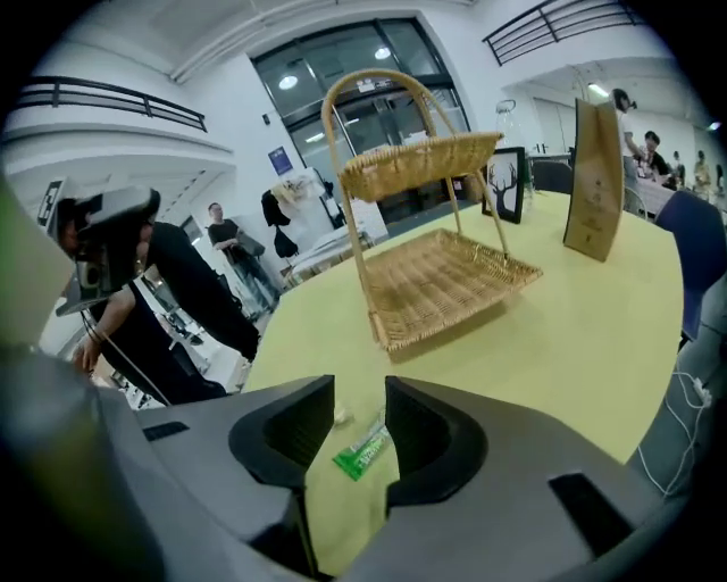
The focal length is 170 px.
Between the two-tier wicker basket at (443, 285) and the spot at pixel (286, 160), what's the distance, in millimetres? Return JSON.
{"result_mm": 3310}

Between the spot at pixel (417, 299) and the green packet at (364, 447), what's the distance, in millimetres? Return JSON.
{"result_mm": 205}

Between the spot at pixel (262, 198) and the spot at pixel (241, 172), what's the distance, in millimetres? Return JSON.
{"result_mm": 778}

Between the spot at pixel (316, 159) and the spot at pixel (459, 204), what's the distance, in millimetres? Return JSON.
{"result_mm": 2815}

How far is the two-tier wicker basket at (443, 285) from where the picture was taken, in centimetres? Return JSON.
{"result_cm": 26}

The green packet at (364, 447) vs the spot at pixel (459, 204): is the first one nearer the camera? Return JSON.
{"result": true}

